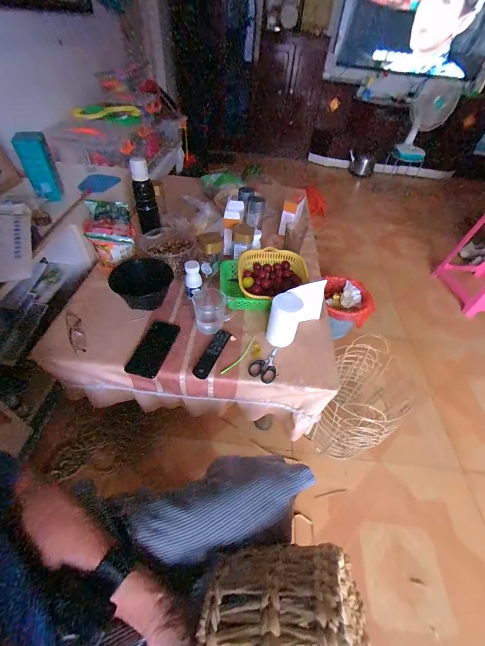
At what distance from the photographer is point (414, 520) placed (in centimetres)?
84.0

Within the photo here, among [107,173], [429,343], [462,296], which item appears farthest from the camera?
[462,296]

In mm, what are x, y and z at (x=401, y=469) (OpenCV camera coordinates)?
(543, 500, 955)

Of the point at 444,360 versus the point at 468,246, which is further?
the point at 468,246

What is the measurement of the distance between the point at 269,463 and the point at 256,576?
0.588 ft

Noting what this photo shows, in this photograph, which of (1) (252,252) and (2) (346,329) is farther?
(2) (346,329)

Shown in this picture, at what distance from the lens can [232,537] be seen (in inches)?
16.47

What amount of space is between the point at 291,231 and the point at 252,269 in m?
0.215

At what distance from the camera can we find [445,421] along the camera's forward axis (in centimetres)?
108.5

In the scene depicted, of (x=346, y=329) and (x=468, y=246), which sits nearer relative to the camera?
(x=346, y=329)

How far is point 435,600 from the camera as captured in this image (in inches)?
28.40

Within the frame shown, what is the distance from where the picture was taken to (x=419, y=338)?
1.335 meters

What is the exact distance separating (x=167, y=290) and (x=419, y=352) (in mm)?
1156

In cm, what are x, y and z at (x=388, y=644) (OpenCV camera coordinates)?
(35.8, 79.0, 68.6)

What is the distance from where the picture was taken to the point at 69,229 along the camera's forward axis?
0.869 metres

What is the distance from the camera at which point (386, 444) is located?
3.414ft

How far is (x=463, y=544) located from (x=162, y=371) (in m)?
0.937

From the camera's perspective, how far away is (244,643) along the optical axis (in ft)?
1.020

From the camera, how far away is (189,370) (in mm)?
658

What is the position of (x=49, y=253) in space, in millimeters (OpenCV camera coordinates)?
(-624, -225, 903)

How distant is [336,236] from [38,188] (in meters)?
1.686

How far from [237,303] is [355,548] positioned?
77.6cm

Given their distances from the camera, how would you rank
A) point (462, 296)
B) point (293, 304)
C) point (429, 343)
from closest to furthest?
point (293, 304) → point (429, 343) → point (462, 296)
